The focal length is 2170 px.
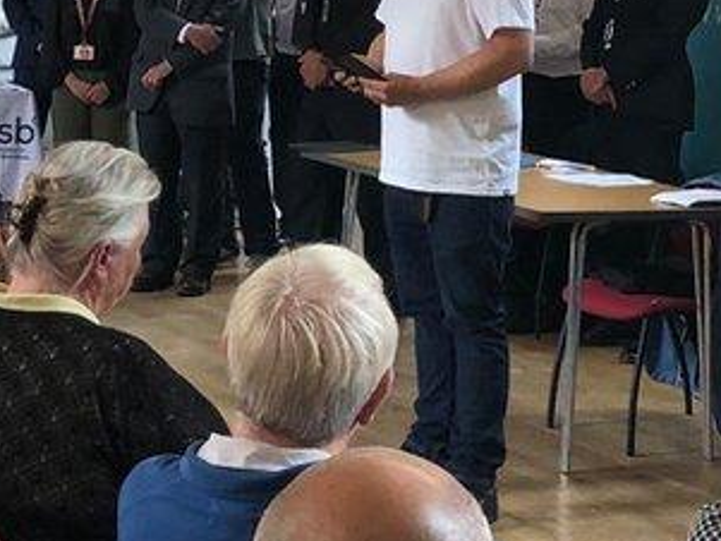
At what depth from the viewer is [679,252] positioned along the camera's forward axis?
6770mm

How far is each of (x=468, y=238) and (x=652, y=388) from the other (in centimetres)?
203

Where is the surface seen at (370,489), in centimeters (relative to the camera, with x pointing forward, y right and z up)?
(143, 1, -14)

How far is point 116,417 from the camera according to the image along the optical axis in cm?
289

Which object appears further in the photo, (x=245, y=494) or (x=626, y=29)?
(x=626, y=29)

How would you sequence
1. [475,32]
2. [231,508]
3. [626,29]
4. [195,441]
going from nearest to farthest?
[231,508]
[195,441]
[475,32]
[626,29]

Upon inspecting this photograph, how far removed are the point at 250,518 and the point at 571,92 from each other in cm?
674

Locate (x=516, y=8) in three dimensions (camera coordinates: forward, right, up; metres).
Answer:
(5.34, 0.38, 0.63)

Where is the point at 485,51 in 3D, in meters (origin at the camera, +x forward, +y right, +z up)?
(5.35, 0.30, 0.53)

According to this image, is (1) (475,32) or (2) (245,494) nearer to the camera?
(2) (245,494)

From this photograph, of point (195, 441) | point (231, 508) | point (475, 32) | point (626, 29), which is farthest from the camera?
point (626, 29)

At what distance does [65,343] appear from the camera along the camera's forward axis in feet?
9.66

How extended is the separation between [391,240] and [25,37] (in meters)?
4.33

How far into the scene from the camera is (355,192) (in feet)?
25.4

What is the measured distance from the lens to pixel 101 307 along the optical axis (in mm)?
3391

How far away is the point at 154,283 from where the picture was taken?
353 inches

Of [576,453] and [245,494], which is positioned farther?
[576,453]

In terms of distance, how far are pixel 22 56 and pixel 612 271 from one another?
155 inches

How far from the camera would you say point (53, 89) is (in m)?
9.63

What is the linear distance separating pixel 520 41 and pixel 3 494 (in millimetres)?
2729

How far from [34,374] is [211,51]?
5946 millimetres

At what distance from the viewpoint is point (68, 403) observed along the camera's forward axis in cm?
290

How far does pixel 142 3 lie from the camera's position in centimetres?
907
